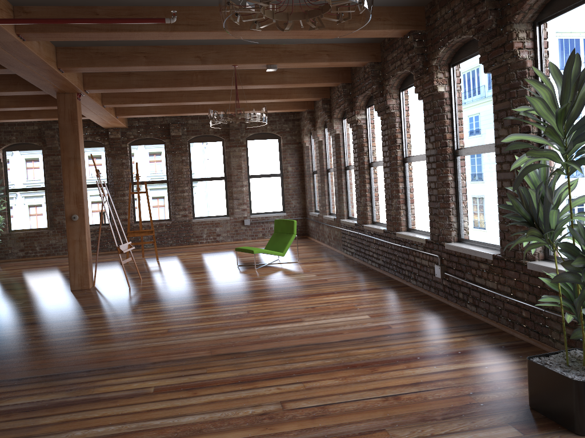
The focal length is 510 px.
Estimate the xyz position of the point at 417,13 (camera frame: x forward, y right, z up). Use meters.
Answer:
(5.74, 1.42, 2.07)

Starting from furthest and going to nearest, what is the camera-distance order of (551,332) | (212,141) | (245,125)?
(212,141)
(245,125)
(551,332)

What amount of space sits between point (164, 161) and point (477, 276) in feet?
31.5

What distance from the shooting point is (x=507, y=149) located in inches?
111

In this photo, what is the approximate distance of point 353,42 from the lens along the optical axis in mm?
7092

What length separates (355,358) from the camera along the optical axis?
4164mm

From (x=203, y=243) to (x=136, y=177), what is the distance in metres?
2.76

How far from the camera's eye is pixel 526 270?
4294 millimetres

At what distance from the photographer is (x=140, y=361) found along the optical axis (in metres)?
4.40

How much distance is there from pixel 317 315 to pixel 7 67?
4.75m

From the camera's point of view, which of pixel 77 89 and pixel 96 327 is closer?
pixel 96 327

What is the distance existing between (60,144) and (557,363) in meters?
7.29

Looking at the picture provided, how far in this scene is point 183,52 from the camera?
22.0 ft

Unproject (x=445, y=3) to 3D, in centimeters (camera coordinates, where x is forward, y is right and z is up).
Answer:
(528, 159, 201)

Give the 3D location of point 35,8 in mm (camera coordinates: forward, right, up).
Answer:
(5033, -2554, 1867)

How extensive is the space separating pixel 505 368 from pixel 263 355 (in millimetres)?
1947

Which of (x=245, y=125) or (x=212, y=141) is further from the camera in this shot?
(x=212, y=141)

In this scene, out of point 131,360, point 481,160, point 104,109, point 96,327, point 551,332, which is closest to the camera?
point 551,332

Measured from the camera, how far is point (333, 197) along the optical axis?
36.5 ft

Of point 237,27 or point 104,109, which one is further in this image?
point 104,109

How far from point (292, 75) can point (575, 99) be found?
245 inches

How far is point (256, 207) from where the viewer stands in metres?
13.4

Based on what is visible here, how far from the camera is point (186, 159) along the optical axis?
13.0 m
